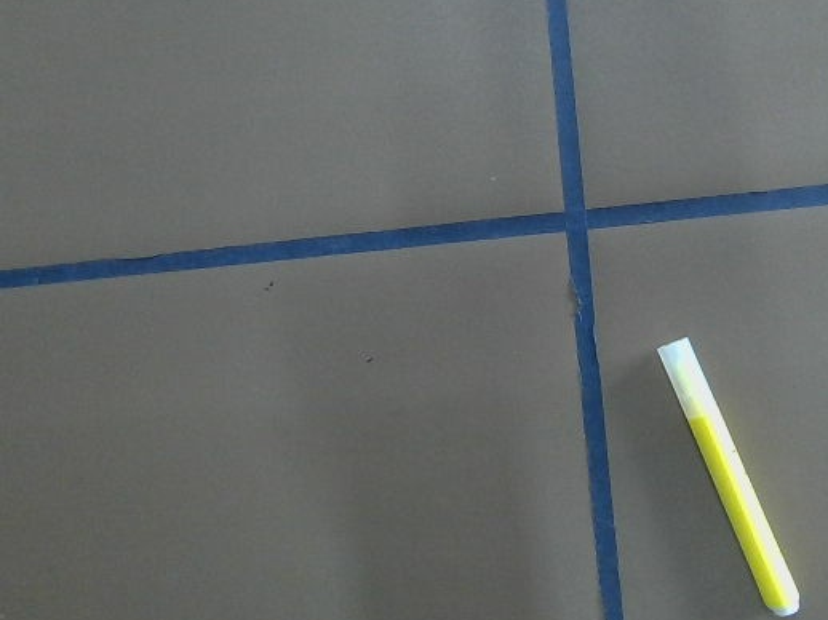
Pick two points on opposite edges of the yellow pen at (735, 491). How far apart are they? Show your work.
Actual size ≈ 13.4 cm
Edges: (672, 342), (788, 614)
Size in the image = √((788 - 672)² + (614 - 342)²) = 296 px
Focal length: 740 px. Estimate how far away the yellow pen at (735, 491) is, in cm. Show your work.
Distance = focal length · actual size / size in the image = 740 · 13.4 / 296 = 33.5 cm
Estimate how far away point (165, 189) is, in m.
0.389
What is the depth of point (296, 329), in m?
0.377
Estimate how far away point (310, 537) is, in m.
0.370
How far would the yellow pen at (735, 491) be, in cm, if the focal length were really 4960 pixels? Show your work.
Distance = focal length · actual size / size in the image = 4960 · 13.4 / 296 = 224.5 cm
